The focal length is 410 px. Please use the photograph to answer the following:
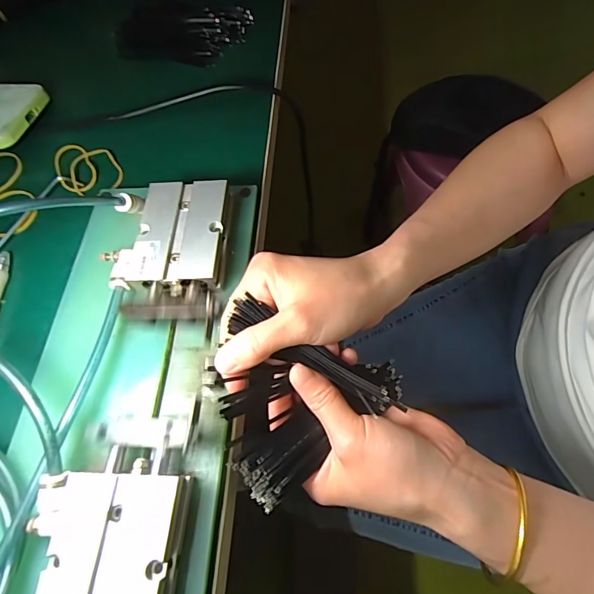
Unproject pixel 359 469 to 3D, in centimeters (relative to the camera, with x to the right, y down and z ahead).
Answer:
(3.3, 8.7, 21.6)

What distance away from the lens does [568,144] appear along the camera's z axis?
271mm

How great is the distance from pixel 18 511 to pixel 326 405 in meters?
0.159

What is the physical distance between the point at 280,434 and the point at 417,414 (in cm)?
8.1

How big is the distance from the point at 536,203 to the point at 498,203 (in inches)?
1.88

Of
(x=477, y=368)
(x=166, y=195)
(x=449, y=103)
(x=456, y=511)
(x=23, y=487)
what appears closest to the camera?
(x=456, y=511)

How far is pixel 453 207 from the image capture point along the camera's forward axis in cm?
26.7

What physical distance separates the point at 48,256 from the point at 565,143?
384mm

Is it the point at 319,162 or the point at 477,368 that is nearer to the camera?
the point at 477,368

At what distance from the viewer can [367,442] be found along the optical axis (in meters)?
0.217

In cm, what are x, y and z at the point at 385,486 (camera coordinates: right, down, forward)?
(4.5, 9.4, 21.2)

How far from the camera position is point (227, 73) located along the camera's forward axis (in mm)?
363

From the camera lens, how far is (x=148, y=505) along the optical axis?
20.8 centimetres

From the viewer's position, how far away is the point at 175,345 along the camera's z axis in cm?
25.9

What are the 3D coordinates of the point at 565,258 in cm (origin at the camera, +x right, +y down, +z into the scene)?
(26.6, -3.8, 37.8)

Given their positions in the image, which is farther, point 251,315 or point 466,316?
point 466,316

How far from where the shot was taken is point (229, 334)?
235 mm

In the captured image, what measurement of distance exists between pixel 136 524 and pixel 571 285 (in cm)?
36.0

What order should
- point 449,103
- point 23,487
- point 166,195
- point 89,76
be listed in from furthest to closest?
point 449,103, point 89,76, point 166,195, point 23,487

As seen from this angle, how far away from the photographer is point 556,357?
331mm

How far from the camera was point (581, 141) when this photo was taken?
0.864 ft

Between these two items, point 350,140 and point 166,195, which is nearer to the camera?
point 166,195
